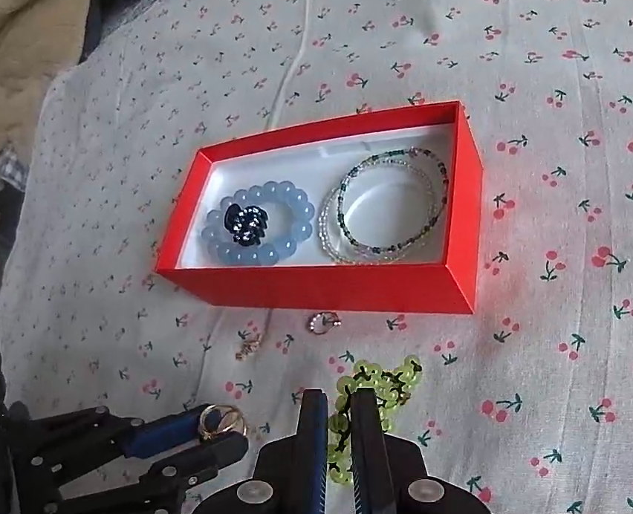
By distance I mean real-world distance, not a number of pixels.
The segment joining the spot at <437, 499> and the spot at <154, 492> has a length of 0.152 m.
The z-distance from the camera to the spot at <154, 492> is 0.175 m.
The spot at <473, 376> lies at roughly 0.199 m from the camera.
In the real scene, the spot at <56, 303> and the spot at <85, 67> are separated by 0.431 m, point to point.
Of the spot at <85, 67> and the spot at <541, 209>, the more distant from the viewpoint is the spot at <85, 67>.
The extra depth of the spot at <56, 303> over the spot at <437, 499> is 0.349 m.
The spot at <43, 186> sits 0.647 m from the camera.
